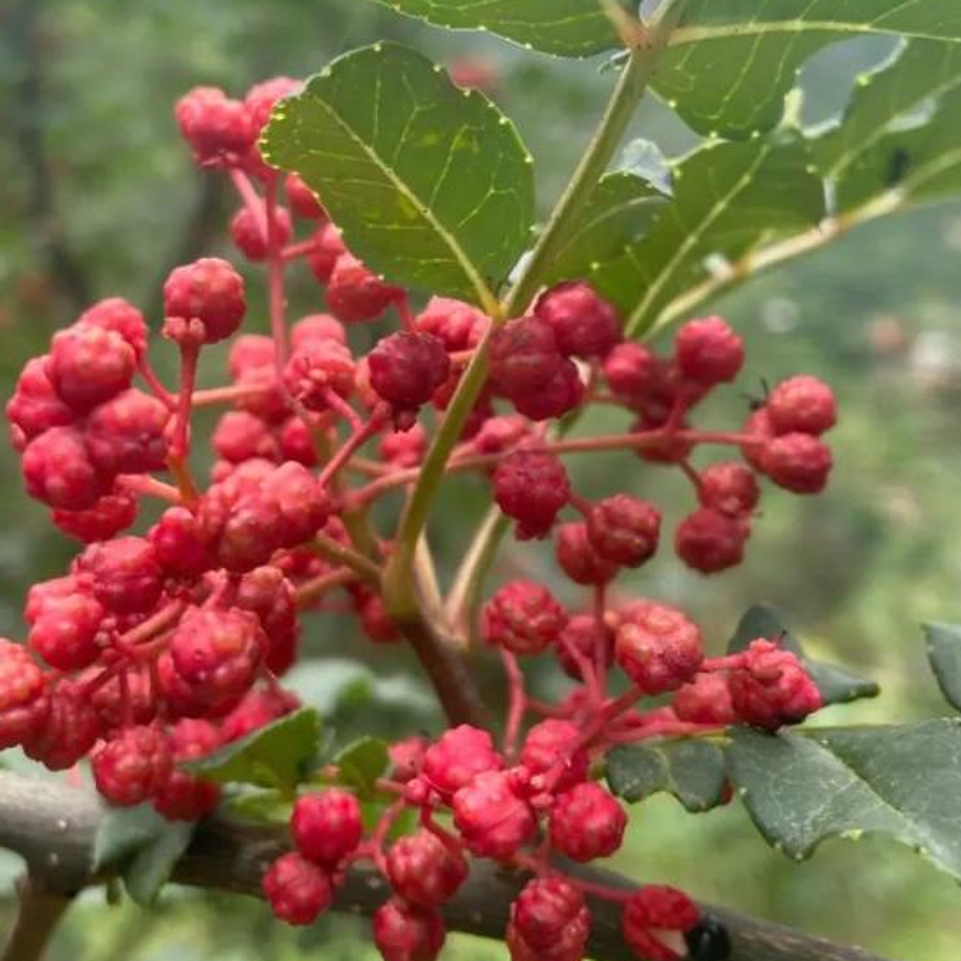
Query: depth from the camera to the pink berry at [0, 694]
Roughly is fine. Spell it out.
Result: eighteen centimetres
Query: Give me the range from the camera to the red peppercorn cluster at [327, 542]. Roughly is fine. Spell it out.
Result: nineteen centimetres
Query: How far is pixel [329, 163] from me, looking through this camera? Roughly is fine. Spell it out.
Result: seventeen centimetres
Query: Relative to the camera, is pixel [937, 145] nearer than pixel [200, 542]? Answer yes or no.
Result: no
